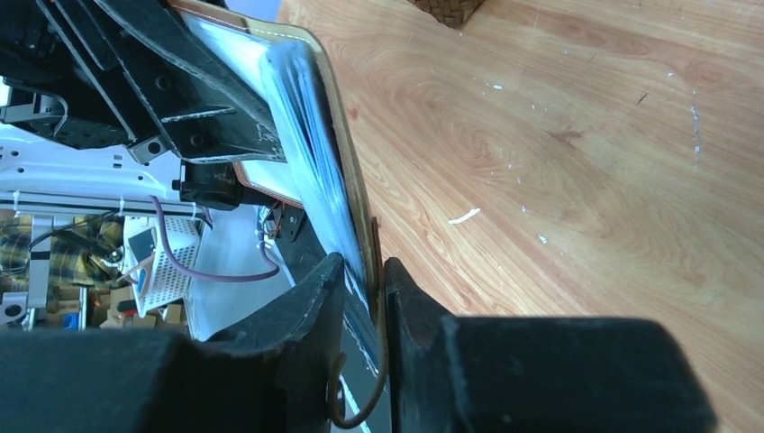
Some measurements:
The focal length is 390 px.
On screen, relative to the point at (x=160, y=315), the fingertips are higher.
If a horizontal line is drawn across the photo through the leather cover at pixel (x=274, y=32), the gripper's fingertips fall below it.
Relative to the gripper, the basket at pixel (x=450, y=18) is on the right.
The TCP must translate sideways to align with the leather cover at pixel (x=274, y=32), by 30 millimeters left.
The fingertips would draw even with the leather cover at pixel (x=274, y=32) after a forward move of 51 millimeters.
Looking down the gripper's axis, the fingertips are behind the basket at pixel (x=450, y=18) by 258 millimeters.
